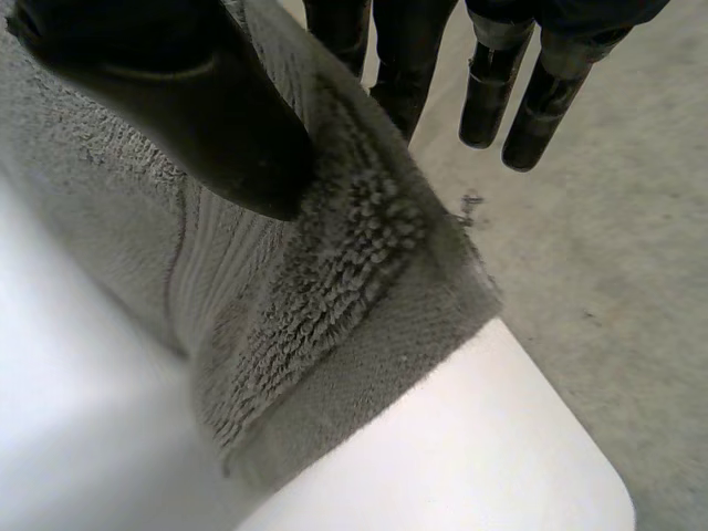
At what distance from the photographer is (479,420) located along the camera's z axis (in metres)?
0.534

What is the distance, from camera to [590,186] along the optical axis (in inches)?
23.61

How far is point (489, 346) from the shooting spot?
0.630m

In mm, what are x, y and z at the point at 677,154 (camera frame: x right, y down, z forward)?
(410, -135, 541)

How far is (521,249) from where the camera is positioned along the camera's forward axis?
2.171 feet

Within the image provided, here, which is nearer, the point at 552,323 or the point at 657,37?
the point at 657,37

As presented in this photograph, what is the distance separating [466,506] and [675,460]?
342 millimetres

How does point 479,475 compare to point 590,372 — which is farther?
point 590,372

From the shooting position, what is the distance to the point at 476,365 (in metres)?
0.589

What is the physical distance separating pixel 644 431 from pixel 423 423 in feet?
1.150

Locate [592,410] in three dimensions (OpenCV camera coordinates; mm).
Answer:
(355, 219, 633)

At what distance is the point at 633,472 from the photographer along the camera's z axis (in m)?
0.613

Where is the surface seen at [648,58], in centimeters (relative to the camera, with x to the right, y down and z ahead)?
(37.8, -25.8, 54.6)

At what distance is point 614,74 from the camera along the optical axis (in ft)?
1.862

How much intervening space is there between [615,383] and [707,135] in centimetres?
34.2

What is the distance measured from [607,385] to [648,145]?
0.333m

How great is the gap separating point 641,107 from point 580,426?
450 mm

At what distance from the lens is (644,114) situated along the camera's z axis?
0.555 meters

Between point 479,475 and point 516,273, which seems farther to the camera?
point 516,273

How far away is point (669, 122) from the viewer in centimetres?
54.1

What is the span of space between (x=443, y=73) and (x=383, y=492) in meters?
0.606
